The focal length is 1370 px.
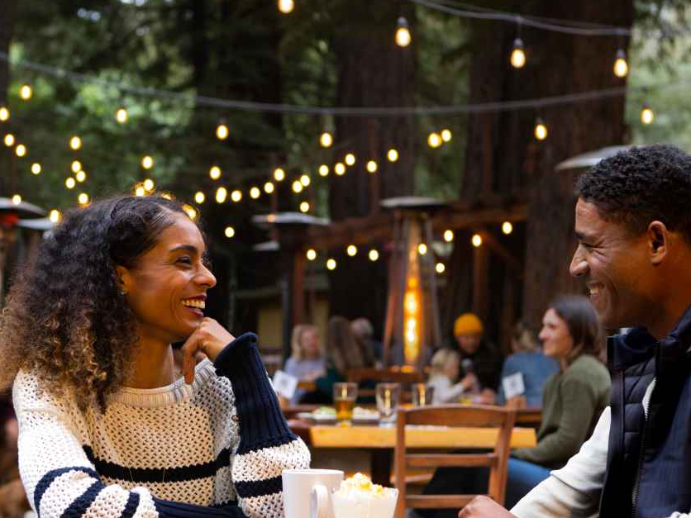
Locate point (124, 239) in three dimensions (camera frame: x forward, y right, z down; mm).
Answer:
(2896, -471, -42)

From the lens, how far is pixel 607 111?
12038mm

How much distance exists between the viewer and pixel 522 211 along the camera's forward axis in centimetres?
1509

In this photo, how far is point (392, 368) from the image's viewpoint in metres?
11.9

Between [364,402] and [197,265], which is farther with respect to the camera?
[364,402]

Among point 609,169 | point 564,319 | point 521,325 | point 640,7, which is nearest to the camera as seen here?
point 609,169

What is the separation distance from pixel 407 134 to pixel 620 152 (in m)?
16.1

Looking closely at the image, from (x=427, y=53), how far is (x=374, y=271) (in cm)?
632

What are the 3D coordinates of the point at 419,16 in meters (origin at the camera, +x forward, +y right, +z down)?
(20.43, 1.09, -3.60)

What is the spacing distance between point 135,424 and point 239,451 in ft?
0.77

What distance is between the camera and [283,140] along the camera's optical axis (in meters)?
22.2

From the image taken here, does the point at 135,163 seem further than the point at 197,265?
Yes

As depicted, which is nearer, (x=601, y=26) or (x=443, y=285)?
(x=601, y=26)

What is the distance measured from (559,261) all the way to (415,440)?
17.5 feet

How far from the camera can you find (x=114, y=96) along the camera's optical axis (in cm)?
2791

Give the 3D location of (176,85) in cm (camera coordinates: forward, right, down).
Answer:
(2587, -320, -329)

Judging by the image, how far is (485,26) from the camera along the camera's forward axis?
1556 cm

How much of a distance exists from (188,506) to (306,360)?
10025mm

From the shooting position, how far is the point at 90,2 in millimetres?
23808

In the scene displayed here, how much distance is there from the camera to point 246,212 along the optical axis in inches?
900

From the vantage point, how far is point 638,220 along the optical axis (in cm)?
248

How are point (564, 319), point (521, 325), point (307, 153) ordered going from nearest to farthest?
point (564, 319) → point (521, 325) → point (307, 153)

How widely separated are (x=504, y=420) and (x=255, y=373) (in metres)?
3.23
